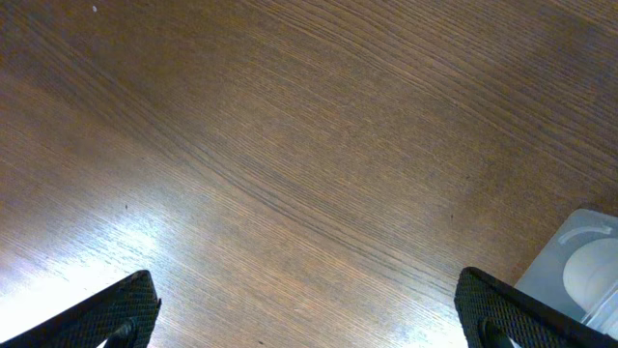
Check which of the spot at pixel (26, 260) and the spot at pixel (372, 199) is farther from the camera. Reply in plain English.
Checking the spot at pixel (26, 260) against the spot at pixel (372, 199), the farther from the camera turns out to be the spot at pixel (26, 260).
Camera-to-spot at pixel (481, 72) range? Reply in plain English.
Looking through the camera, the spot at pixel (481, 72) is about 26.8cm away.
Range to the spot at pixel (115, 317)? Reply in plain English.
The picture puts the spot at pixel (115, 317) at a depth of 7.5cm.
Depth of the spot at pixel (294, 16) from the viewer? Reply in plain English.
From where the picture was taken, the spot at pixel (294, 16) is about 28.4cm away.
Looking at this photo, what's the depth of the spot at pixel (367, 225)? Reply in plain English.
The spot at pixel (367, 225) has a depth from the camera of 30.5cm.
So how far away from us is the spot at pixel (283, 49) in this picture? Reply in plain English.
The spot at pixel (283, 49) lies at roughly 29.0cm from the camera.
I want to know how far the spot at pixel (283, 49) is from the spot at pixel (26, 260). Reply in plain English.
From the spot at pixel (283, 49) to the spot at pixel (26, 260) it is 39.6cm.
